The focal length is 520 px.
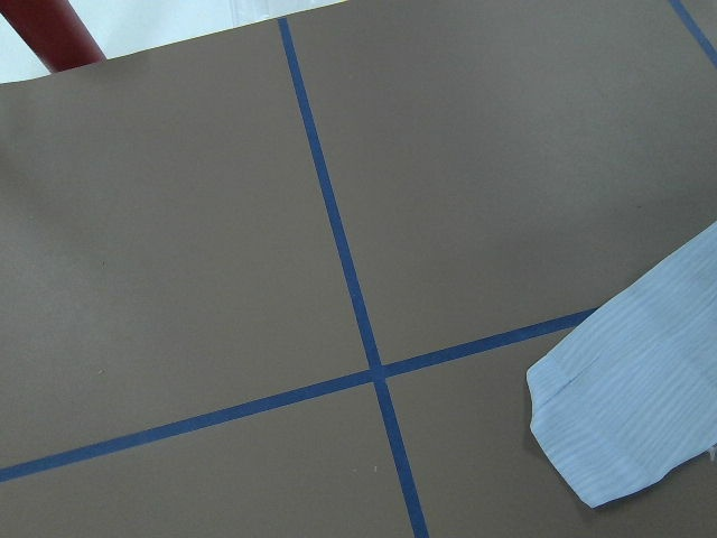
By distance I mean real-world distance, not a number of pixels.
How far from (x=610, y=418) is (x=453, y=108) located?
1.000 ft

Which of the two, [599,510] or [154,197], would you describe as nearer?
[599,510]

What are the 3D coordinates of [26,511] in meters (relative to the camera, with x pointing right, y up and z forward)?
(-0.251, -0.181, 0.391)

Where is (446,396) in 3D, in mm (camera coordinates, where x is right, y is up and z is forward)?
(67, -95, 401)

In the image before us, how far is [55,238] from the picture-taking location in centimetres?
47.7

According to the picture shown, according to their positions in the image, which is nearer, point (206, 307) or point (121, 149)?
point (206, 307)

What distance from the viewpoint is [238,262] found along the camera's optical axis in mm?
455

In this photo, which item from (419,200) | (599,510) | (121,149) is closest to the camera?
(599,510)

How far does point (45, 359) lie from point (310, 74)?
1.176ft

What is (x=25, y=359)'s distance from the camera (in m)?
0.436

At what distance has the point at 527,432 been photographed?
388mm

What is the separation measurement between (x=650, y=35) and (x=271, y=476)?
0.542m

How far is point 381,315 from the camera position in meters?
0.429

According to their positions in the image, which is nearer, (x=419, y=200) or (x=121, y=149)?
(x=419, y=200)

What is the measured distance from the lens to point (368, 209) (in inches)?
18.36

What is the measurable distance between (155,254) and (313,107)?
0.677 ft

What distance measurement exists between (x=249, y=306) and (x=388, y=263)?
0.123 m

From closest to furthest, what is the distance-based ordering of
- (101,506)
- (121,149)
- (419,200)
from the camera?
(101,506)
(419,200)
(121,149)

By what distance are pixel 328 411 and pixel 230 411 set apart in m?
0.078

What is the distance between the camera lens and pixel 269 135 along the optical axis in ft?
1.651

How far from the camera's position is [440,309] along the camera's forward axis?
1.400 ft

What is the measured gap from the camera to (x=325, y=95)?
1.694 ft

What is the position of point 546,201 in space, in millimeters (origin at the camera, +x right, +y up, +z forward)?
(164, 62, 457)
